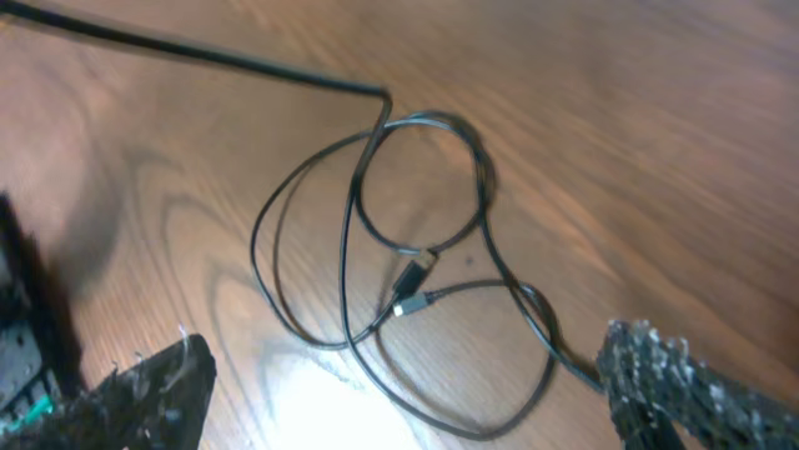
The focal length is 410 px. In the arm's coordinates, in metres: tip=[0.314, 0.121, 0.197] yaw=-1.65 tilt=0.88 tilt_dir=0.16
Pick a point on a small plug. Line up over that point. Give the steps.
Small plug: at (417, 301)
Going straight down, the gripper lands at: (480, 391)
Gap right in the picture ≈ -0.042 m
Gap up in the picture ≈ 0.063 m
Picture right, in the arm's axes = (cos(yaw), sin(yaw)) = (cos(-1.65), sin(-1.65)) = (-0.079, -0.997)
Picture up, in the arm's axes = (-sin(yaw), cos(yaw)) = (0.997, -0.079)
Move = gap right * picture right + gap up * picture up = -0.042 * (-0.079, -0.997) + 0.063 * (0.997, -0.079) = (0.066, 0.037) m
Target = tip + move = (0.314, 0.121) + (0.066, 0.037) = (0.380, 0.158) m
Distance to move = sqrt(0.066^2 + 0.037^2) = 0.076 m
Lined up to begin with (within 0.02 m)? 0.076 >= 0.02, so no
